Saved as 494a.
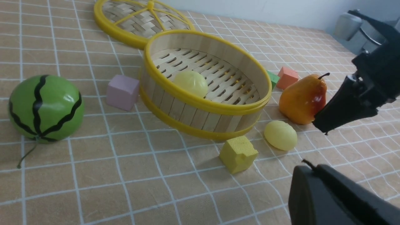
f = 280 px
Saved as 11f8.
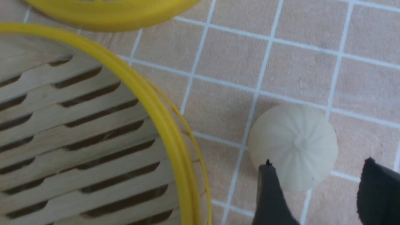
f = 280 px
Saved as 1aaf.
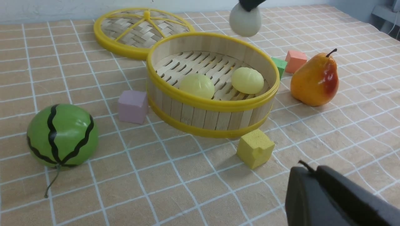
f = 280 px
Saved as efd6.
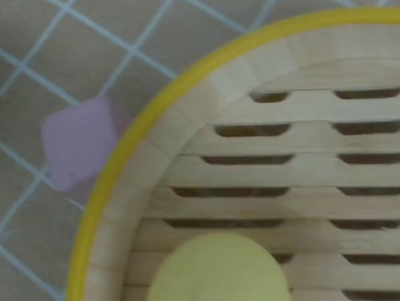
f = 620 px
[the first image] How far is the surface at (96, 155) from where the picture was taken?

34.7 cm

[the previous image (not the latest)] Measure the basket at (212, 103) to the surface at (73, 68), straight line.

28.9 cm

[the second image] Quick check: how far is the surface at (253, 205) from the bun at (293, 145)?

5.1 cm

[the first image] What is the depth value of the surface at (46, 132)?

30.5 cm

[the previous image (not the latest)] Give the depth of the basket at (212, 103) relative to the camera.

39.2 cm

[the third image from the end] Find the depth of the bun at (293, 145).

15.3 cm

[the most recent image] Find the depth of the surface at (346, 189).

24.1 cm

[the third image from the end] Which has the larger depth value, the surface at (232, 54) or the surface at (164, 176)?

the surface at (232, 54)

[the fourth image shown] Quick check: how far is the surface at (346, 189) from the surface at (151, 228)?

8.1 cm

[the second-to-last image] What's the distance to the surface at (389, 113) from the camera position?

57.0 cm

